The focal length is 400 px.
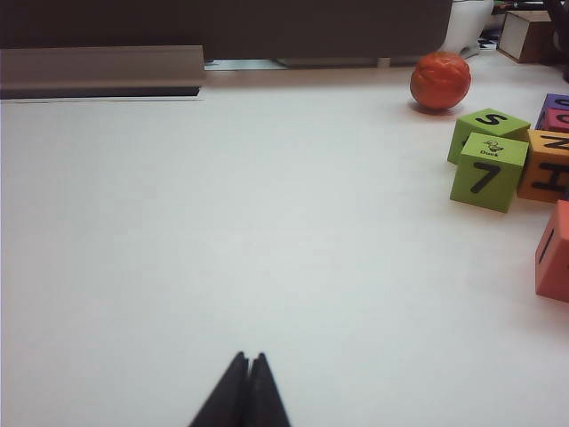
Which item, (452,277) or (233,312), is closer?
(233,312)

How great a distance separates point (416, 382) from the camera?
0.23m

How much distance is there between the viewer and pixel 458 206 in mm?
378

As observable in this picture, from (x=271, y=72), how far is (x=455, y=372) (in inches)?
24.49

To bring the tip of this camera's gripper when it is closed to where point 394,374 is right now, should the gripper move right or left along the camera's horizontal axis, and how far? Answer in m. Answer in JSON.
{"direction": "right", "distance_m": 0.070}

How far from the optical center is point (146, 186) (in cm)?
41.5

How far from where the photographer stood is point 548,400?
223 mm

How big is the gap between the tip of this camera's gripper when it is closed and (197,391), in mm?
155

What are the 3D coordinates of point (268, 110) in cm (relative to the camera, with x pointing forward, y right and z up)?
(58.3, -3.1, 14.6)

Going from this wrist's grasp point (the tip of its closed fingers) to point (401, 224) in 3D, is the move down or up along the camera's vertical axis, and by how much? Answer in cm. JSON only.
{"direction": "up", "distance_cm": 2.6}

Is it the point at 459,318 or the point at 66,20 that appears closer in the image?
the point at 459,318

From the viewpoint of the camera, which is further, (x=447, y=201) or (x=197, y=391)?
(x=447, y=201)

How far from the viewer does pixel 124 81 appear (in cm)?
70.7

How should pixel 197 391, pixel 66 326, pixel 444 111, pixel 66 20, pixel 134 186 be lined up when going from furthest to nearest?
pixel 66 20
pixel 444 111
pixel 134 186
pixel 66 326
pixel 197 391

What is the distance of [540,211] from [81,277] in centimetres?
39.5

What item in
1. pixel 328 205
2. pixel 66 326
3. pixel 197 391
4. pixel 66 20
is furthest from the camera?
pixel 66 20

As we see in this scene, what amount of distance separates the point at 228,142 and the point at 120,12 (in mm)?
366

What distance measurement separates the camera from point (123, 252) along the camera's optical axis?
330mm

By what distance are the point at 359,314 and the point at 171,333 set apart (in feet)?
0.41

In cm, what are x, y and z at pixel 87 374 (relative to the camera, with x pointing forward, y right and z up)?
(23.9, -11.9, -9.6)

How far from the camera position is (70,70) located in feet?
2.29

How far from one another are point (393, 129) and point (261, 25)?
32.4cm

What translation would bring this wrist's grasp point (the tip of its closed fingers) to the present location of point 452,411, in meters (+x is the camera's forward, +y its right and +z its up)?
(0.123, 0.096, -0.070)

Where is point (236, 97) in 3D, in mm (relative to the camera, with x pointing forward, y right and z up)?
(631, -84, 179)

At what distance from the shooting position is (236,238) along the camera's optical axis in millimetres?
342

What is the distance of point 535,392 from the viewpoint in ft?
0.74

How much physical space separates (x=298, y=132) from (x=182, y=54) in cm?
30.2
